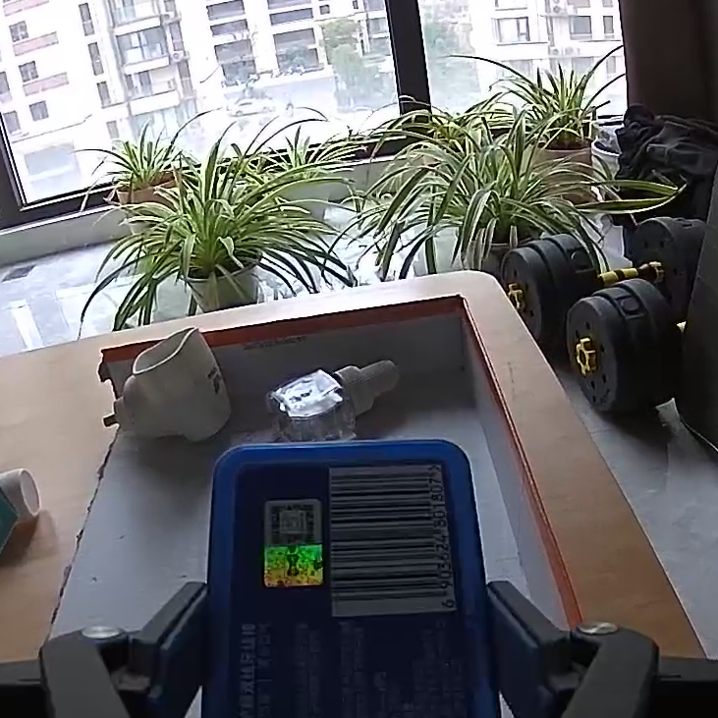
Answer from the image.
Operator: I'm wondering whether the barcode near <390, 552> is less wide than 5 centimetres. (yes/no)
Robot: yes
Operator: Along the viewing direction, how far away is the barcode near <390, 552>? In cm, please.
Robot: 13.3
